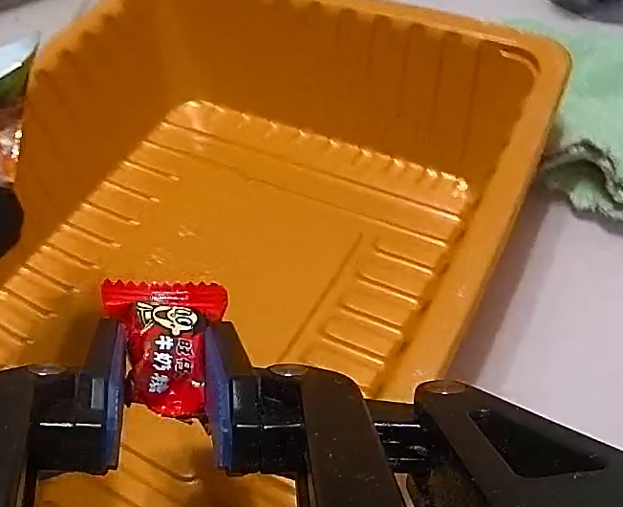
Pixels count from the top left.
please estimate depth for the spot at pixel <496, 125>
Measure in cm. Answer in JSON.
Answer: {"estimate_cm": 29.0}
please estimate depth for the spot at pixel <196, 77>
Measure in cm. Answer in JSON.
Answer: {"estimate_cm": 35.3}
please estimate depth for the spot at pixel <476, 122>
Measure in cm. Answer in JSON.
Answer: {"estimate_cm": 29.7}
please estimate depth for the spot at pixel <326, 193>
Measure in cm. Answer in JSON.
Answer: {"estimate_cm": 31.6}
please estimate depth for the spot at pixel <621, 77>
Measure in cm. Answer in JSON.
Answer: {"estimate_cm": 31.6}
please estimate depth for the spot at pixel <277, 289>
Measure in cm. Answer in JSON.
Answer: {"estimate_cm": 28.3}
